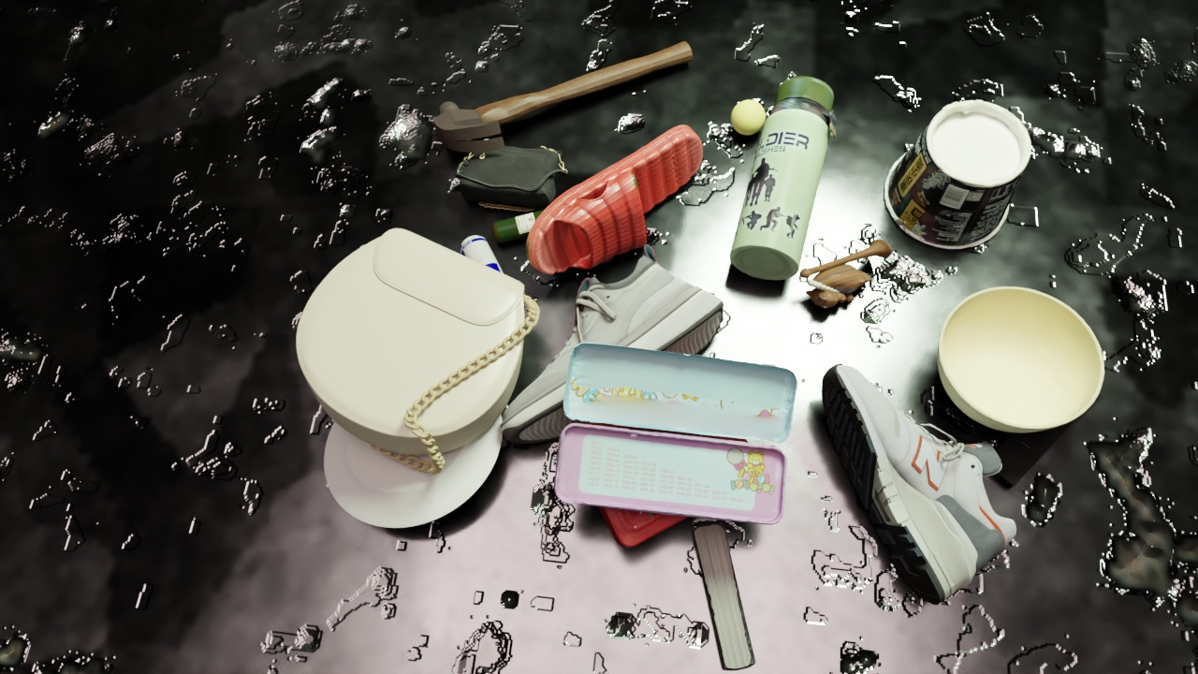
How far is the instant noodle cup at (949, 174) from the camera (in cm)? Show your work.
Opposite edges: (987, 101), (927, 244)
True size across the line of sight ≈ 16.8 cm
Size in pixels = sqrt((987 - 927)^2 + (244 - 101)^2) = 155 px
Focal length ≈ 860 px
Depth = focal length * true size / size in pixels = 860 * 16.8 / 155 = 93.2 cm
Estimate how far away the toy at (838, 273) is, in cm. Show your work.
Opposite edges: (806, 282), (892, 248)
True size across the line of sight ≈ 9.9 cm
Size in pixels = sqrt((892 - 806)^2 + (282 - 248)^2) = 92 px
Depth = focal length * true size / size in pixels = 860 * 9.9 / 92 = 92.5 cm
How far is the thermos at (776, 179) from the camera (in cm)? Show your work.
Opposite edges: (812, 76), (758, 279)
True size across the line of sight ≈ 23.3 cm
Size in pixels = sqrt((812 - 758)^2 + (279 - 76)^2) = 210 px
Depth = focal length * true size / size in pixels = 860 * 23.3 / 210 = 95.4 cm
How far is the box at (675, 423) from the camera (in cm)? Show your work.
Opposite edges: (563, 407), (789, 433)
True size across the line of sight ≈ 20.7 cm
Size in pixels = sqrt((789 - 563)^2 + (433 - 407)^2) = 227 px
Depth = focal length * true size / size in pixels = 860 * 20.7 / 227 = 78.4 cm
